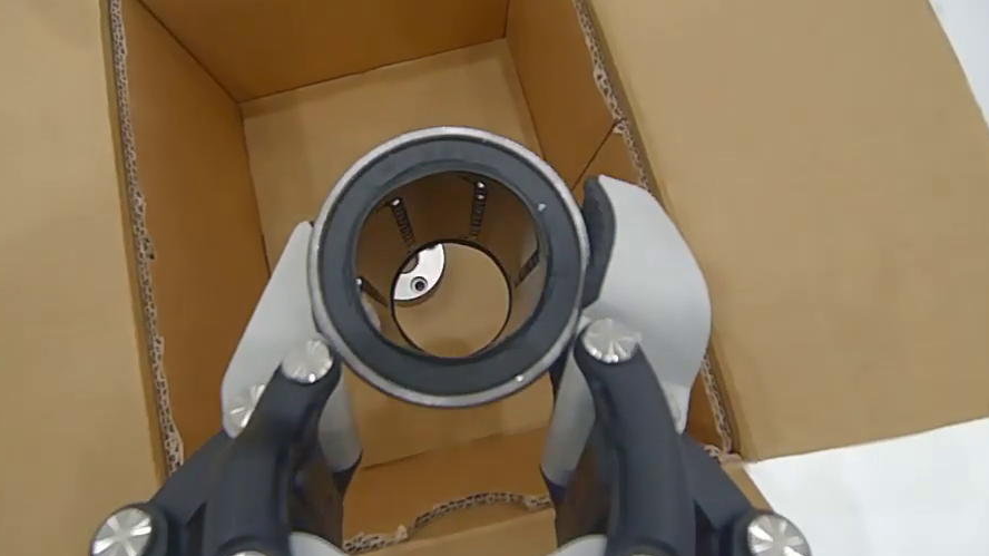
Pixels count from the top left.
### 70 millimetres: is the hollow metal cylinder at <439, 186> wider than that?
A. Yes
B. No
B. No

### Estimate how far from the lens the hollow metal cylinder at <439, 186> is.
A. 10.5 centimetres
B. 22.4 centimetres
A. 10.5 centimetres

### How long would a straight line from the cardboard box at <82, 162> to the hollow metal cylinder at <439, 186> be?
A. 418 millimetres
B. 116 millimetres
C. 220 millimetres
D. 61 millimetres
C. 220 millimetres

